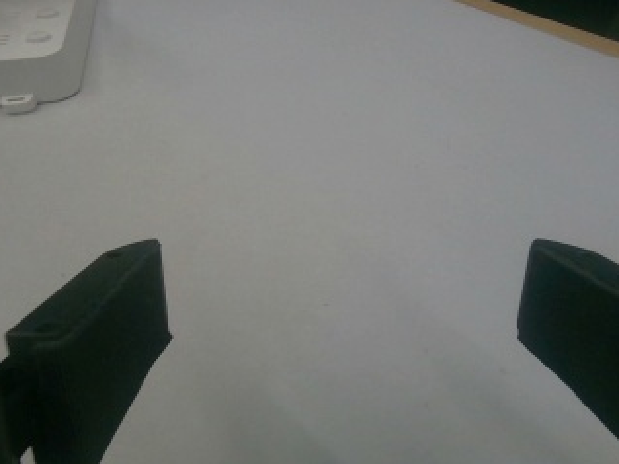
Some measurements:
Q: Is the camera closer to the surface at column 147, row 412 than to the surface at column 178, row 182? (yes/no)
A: yes
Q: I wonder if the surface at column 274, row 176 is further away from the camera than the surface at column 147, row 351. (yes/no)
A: yes
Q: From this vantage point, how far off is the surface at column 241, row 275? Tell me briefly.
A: That's 7.4 inches.
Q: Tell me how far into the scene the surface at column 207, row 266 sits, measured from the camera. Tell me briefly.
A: Maybe 7.5 inches.
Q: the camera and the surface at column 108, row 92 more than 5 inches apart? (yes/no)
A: yes
